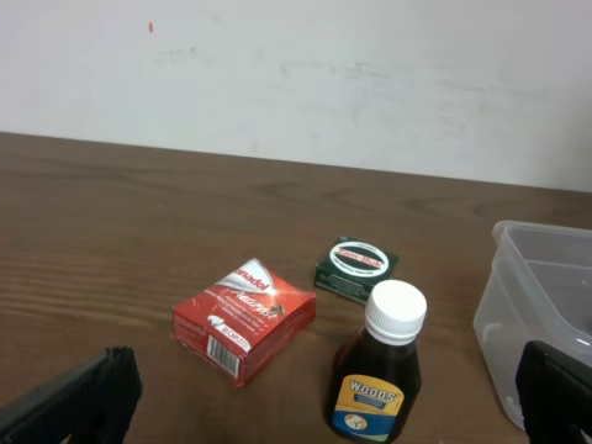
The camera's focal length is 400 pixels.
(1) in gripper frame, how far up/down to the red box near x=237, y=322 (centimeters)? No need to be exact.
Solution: Down by 11 centimeters
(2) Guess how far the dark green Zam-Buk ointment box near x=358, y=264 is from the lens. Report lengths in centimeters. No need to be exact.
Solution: 37 centimeters
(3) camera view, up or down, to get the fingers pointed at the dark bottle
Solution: Down
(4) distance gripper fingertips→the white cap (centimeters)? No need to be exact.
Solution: 12 centimeters
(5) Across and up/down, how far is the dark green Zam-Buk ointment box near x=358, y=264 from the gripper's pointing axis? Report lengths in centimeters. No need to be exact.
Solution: Right by 4 centimeters and down by 13 centimeters
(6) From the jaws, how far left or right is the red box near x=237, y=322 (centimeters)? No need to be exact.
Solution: Left by 6 centimeters
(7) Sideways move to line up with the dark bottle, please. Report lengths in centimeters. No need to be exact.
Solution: Right by 3 centimeters
